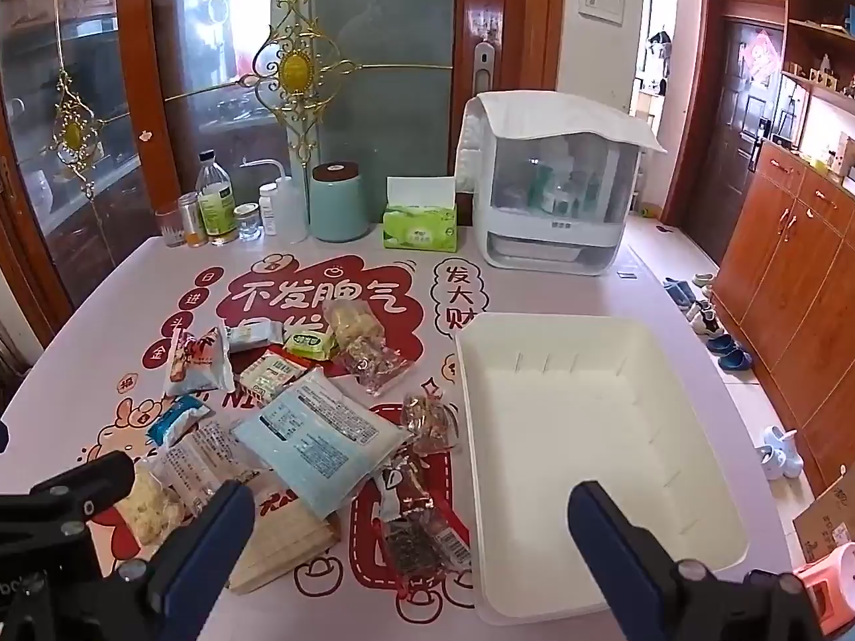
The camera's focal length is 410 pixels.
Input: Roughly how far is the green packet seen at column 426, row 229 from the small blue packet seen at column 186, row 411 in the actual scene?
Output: Around 48.0 centimetres.
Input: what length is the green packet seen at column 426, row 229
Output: My estimate is 12.6 centimetres.
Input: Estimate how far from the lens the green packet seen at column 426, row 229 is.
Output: Looks like 67.0 centimetres.
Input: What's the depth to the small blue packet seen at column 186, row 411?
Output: That's 41.5 centimetres.
